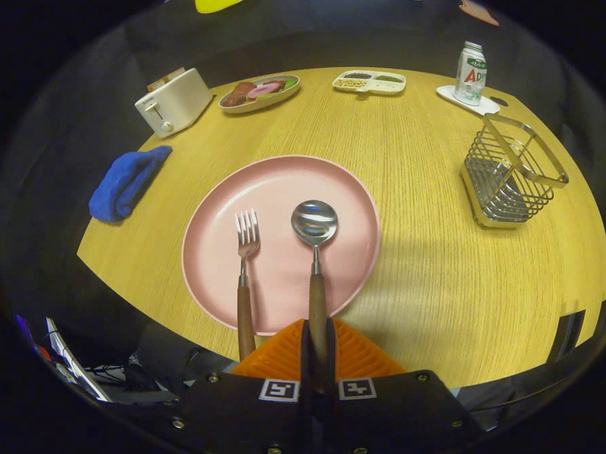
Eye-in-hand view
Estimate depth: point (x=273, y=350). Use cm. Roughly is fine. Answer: Approx. 10 centimeters
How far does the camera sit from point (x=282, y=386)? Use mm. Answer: Approx. 61 millimeters
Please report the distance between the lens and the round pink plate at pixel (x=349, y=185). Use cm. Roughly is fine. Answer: Approx. 21 centimeters
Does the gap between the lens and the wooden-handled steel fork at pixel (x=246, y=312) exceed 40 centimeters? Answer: Nope
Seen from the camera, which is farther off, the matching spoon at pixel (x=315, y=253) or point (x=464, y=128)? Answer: Point (x=464, y=128)
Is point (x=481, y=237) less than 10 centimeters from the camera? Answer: Nope
